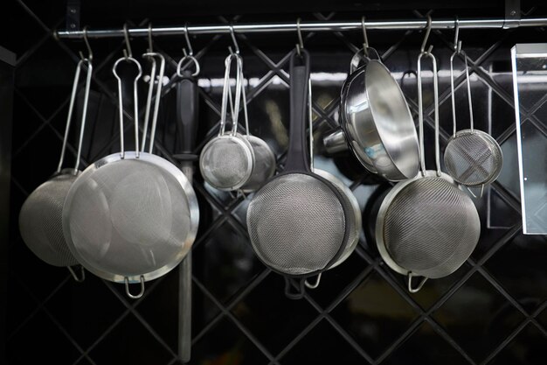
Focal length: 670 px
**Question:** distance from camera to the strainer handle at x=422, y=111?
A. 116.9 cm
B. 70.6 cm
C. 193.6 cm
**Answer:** A

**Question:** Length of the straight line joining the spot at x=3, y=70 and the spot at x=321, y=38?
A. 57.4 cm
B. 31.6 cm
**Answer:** A

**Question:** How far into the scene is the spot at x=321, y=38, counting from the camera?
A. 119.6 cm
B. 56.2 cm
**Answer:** A

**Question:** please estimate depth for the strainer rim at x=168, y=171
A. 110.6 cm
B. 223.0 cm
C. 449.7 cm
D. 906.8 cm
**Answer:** A

